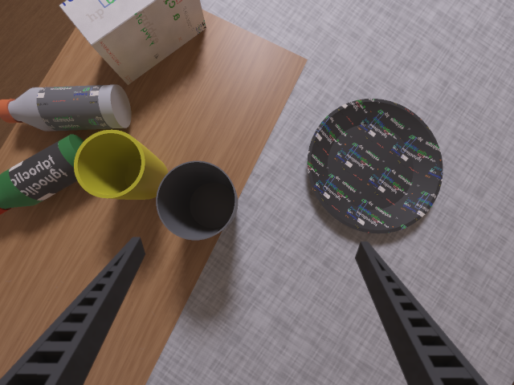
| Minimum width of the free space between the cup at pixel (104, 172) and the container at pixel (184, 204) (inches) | 1.1 |
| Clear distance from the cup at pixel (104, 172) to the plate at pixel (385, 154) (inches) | 7.7 |
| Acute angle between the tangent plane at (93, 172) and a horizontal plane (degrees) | 88 |
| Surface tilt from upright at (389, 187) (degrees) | 90 |
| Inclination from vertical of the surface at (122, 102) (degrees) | 0 |
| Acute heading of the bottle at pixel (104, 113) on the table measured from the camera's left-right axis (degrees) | 3 |
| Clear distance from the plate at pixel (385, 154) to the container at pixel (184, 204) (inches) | 4.1 |
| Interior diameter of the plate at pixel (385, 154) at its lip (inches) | 7.3 |
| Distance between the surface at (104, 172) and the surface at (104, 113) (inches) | 2.9 |
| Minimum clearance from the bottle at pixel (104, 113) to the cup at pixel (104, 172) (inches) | 1.4 |
